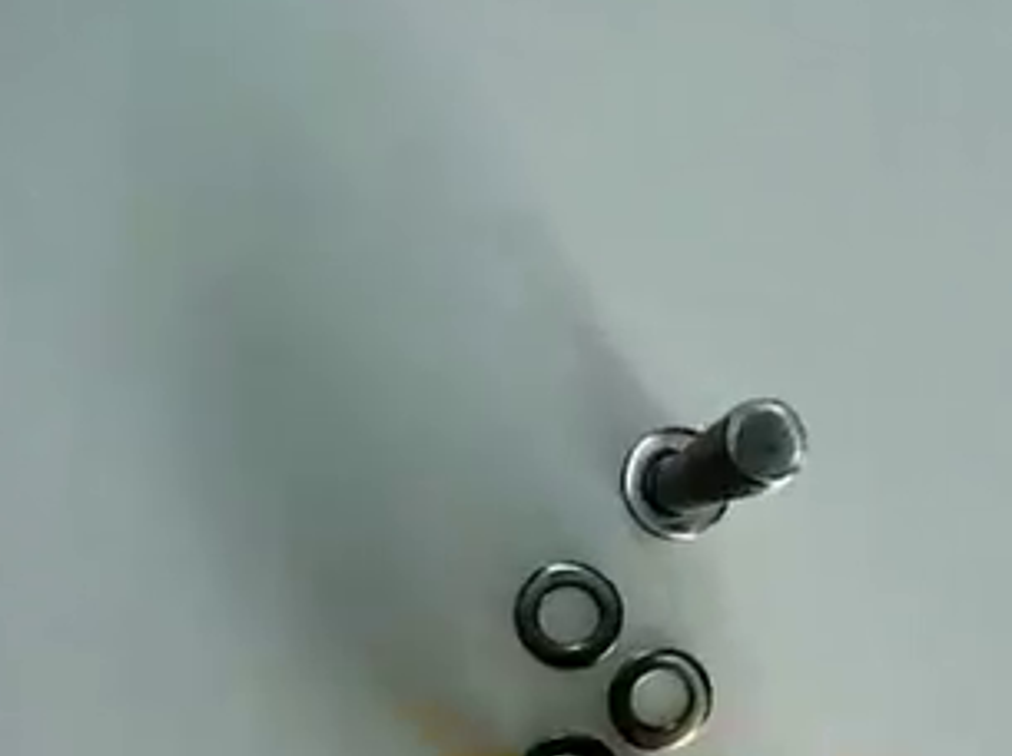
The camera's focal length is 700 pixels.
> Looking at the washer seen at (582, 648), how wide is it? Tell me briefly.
Edge to edge, the washer seen at (582, 648) spans 1.9 centimeters.
